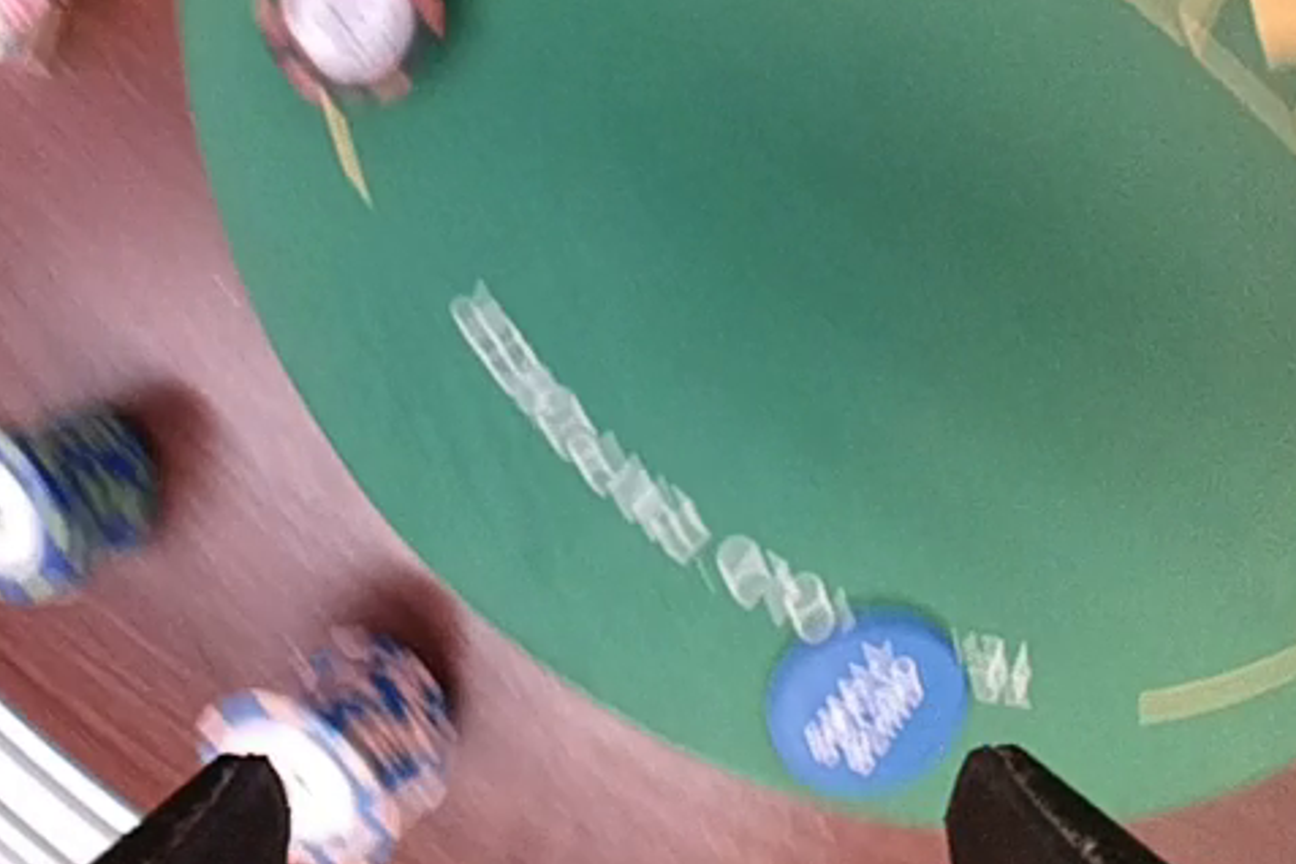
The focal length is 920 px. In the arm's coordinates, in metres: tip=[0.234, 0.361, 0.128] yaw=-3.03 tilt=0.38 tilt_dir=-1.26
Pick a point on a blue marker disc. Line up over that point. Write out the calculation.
Blue marker disc: pixel (868, 707)
Going straight down, the gripper lands at: (658, 541)
Error right in the image ≈ 0.049 m
Error up in the image ≈ -0.044 m
Image right, in the arm's axes = (cos(yaw), sin(yaw)) = (cos(-3.03), sin(-3.03)) = (-0.994, -0.111)
Image up, in the arm's axes = (-sin(yaw), cos(yaw)) = (0.111, -0.994)
Move = error right × image right + error up × image up = 0.049 × (-0.994, -0.111) + (-0.044) × (0.111, -0.994) = (-0.054, 0.038) m
New position = tip + move = (0.234, 0.361) + (-0.054, 0.038) = (0.180, 0.399) m
Length of the move = √((-0.054)² + 0.038²) = 0.066 m
Lined up already (within 0.02 m)? 0.066 ≥ 0.02, so no
